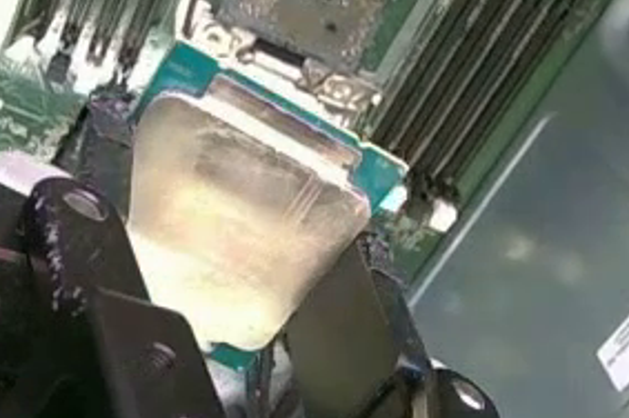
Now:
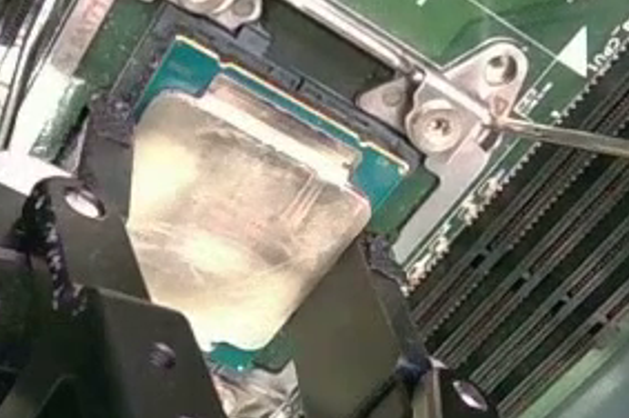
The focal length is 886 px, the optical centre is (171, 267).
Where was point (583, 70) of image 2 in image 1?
out of view
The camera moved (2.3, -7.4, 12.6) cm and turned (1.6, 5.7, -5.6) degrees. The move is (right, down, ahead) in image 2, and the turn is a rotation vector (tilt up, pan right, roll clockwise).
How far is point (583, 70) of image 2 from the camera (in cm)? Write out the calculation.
Same point in image 1: out of view, so can't triangulate
Depth by eye ≈ 14.7 cm
